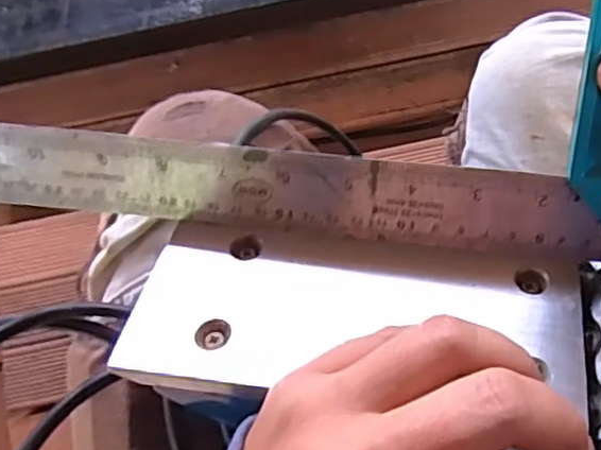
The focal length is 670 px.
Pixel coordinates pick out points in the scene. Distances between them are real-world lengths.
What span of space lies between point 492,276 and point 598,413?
0.067 m

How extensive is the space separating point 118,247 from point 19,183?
0.067m

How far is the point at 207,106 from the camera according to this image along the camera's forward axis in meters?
0.381

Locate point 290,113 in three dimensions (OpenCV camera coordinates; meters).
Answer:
(-0.004, -0.067, 0.399)

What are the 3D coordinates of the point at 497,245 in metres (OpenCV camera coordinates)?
(0.080, 0.008, 0.263)

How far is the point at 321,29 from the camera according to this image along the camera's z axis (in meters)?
0.817

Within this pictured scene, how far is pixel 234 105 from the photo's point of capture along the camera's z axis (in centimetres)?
38.7

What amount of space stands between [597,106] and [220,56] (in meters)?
0.671

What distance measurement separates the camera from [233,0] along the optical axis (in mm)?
785

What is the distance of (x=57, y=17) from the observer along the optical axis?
0.814 meters

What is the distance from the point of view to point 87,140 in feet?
0.937

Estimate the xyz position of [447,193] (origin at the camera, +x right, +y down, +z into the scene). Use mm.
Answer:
(58, -13, 256)

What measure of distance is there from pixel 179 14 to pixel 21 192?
21.15 inches

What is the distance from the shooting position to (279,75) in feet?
2.701

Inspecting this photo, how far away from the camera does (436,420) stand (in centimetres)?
17.9

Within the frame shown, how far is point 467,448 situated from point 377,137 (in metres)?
0.681

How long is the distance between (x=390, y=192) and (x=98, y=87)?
0.661 metres

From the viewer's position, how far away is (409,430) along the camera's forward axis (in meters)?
0.181
